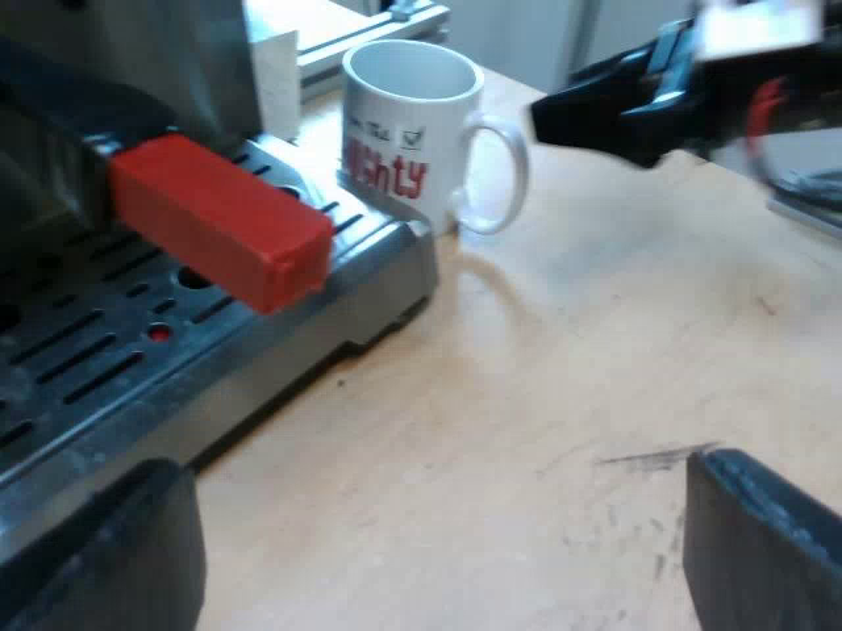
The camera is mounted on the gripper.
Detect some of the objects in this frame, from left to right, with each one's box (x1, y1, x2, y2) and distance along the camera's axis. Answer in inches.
- silver espresso machine: [0, 0, 437, 581], 12.4 in
- white mug: [342, 39, 529, 234], 17.1 in

